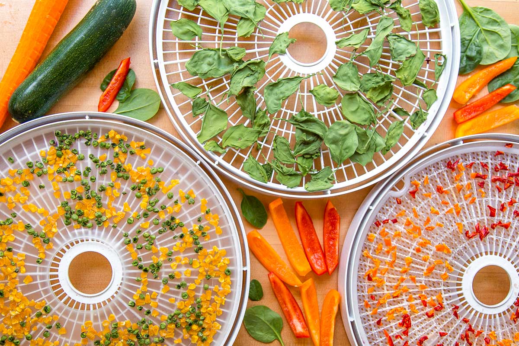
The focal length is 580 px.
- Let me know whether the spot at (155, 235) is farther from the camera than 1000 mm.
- no
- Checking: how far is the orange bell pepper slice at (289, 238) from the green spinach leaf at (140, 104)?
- 219 mm
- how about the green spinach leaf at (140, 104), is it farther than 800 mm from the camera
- no
